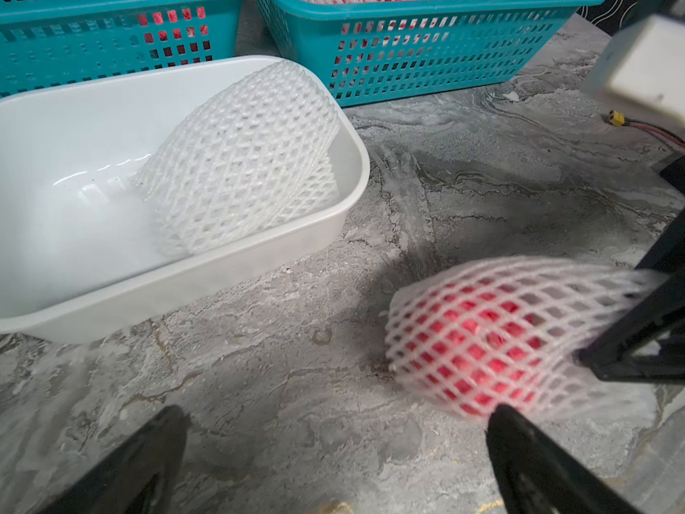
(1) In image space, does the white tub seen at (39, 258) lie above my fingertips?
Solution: Yes.
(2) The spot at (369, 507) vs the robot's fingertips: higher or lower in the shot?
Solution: Lower.
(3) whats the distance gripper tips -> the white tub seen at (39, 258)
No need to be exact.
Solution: 0.25 m.
